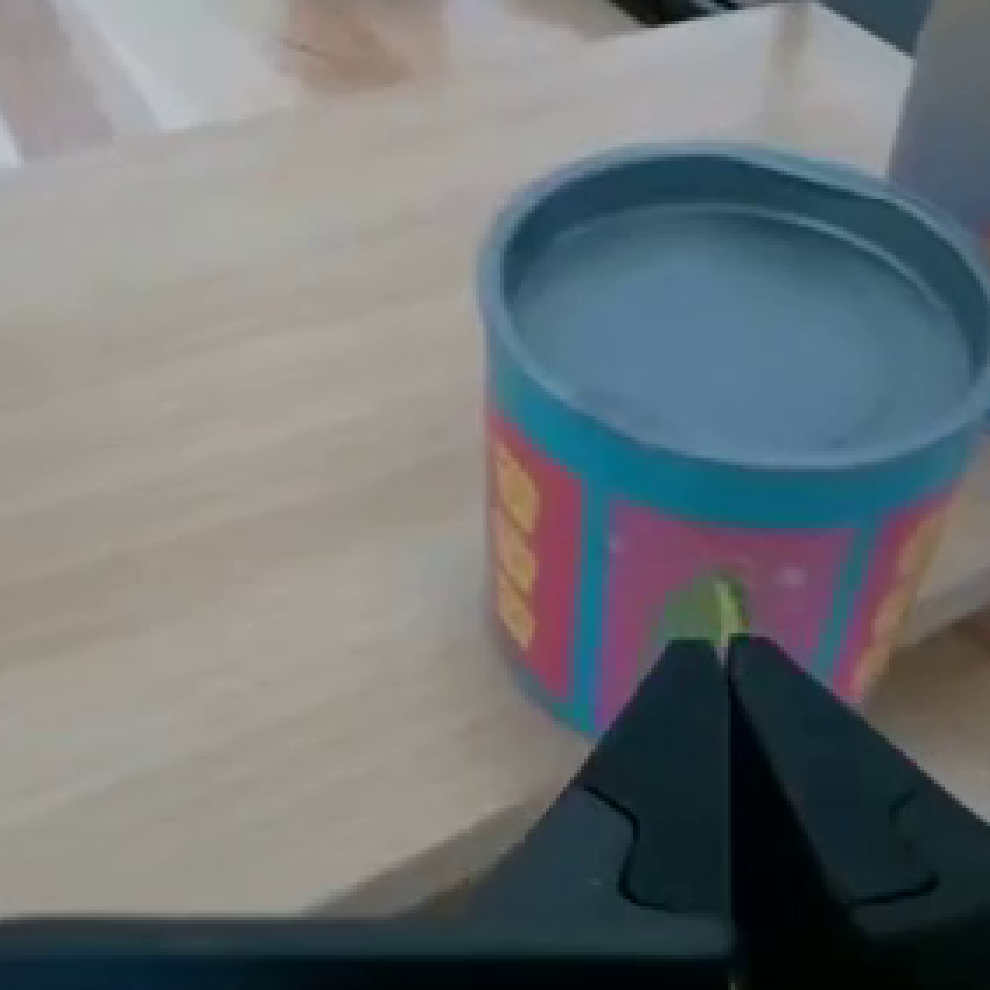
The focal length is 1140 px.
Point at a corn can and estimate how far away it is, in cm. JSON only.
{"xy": [739, 467], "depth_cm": 11.9}
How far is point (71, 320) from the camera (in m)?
0.217
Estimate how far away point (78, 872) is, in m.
0.139
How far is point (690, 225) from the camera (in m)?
0.159
